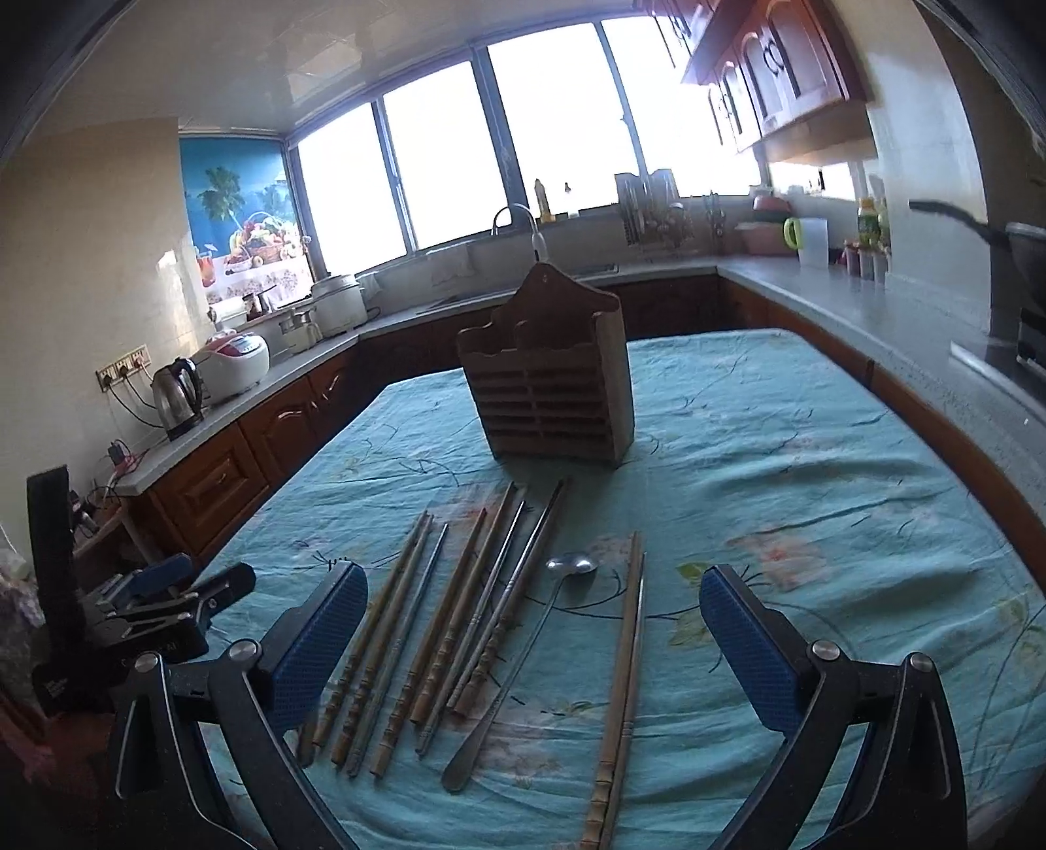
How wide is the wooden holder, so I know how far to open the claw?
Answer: roughly 15.6 cm
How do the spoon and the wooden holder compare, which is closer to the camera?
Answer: the spoon
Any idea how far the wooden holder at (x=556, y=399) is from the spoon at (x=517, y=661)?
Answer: roughly 22.3 cm
